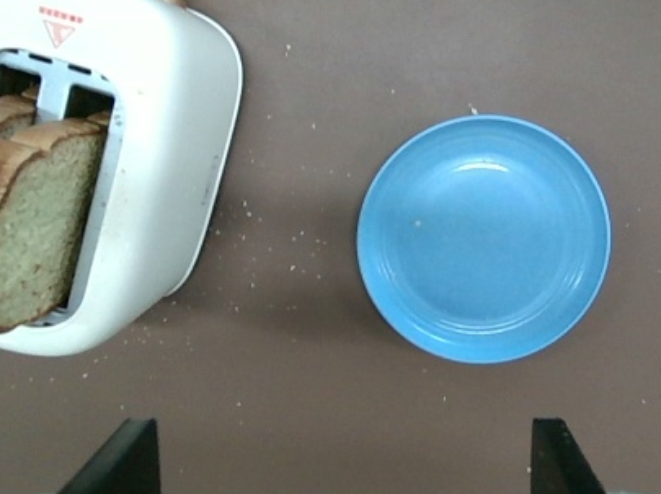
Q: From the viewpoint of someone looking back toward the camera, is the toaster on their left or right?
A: right
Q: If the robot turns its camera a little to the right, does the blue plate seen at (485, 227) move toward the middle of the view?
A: yes
